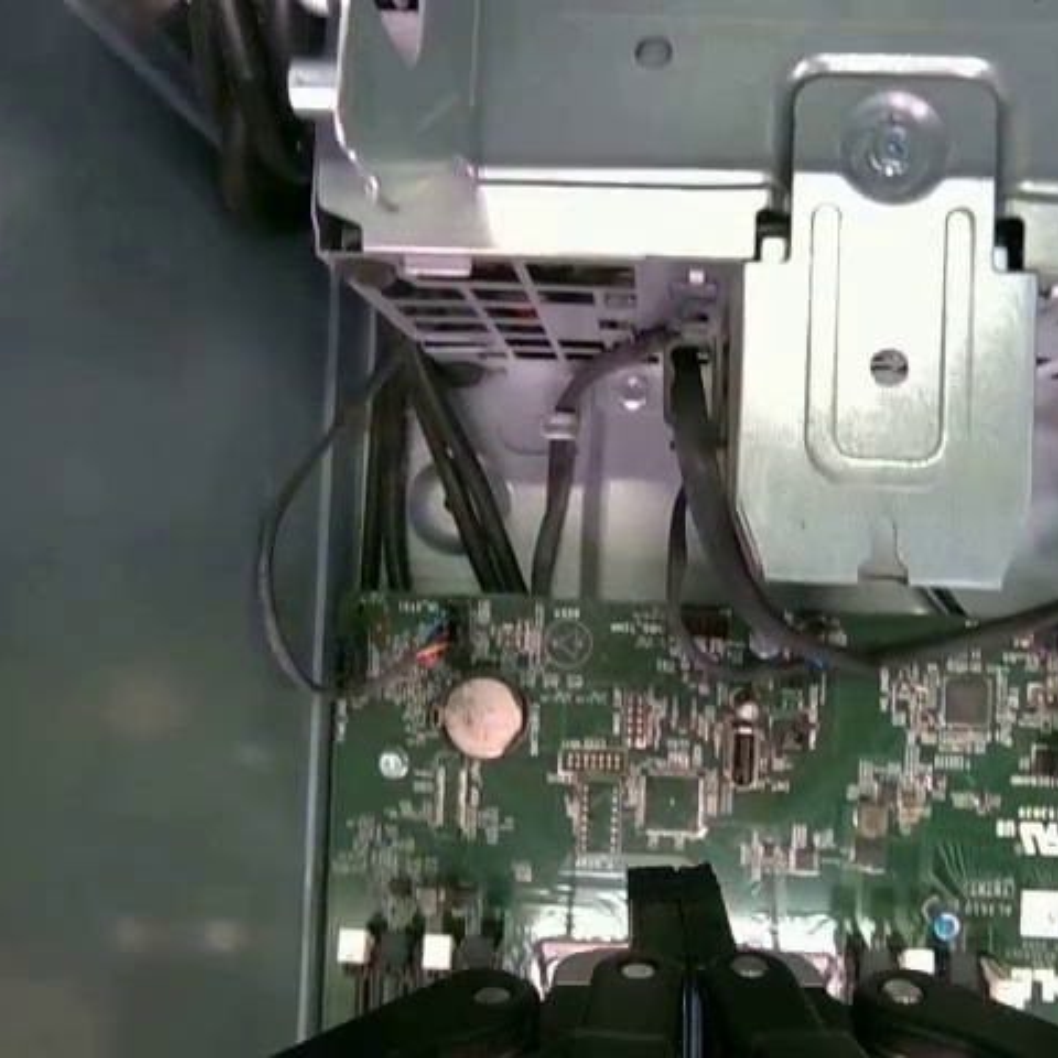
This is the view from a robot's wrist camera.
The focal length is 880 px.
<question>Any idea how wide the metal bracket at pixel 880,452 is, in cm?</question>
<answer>About 4.7 cm across.</answer>
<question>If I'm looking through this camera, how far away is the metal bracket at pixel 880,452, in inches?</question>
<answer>It's 5.6 in away.</answer>
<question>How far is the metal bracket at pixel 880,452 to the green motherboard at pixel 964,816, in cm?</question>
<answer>That's roughly 12.5 cm.</answer>
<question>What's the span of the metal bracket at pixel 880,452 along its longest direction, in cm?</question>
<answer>Probably 8.6 cm.</answer>
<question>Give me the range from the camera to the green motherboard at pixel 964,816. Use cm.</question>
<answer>I'd estimate 22.2 cm.</answer>
